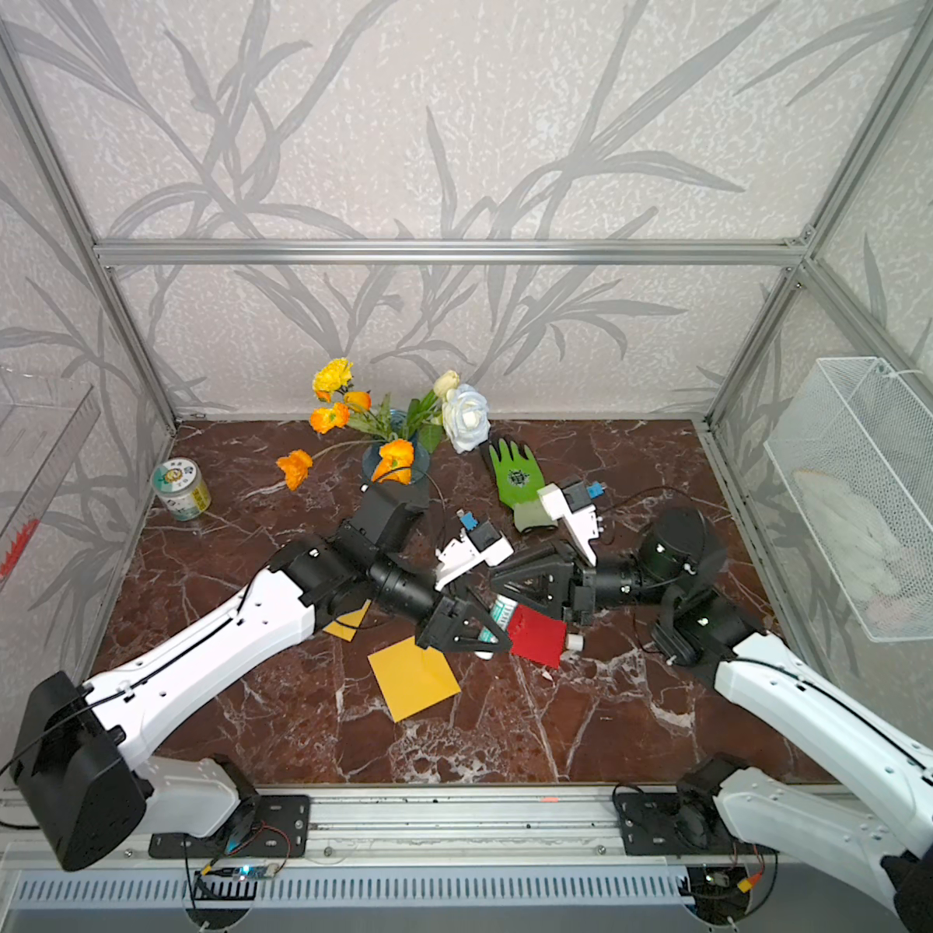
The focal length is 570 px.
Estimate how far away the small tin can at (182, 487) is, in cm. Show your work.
Actual size ≈ 11.9 cm
Edges: (163, 460), (201, 514)
Size in the image = √((201 − 163)² + (514 − 460)²) = 66 px
Distance from the camera = focal length × actual size ÷ size in the image = 570 × 11.9 ÷ 66 = 102.8 cm
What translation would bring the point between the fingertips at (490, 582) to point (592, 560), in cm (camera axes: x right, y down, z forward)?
10.3, -2.9, -2.8
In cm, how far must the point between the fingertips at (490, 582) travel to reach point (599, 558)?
11.9
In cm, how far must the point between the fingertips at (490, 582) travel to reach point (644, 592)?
16.1
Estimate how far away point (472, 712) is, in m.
0.849
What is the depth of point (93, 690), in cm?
42.7
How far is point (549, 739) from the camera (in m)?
0.823
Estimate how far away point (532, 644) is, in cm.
91.5
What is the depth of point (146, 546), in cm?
103.5
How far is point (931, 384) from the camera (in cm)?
75.8
